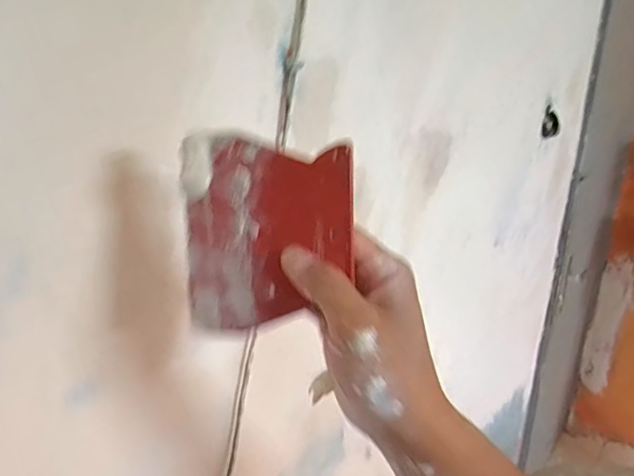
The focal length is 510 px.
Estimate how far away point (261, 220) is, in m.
0.30
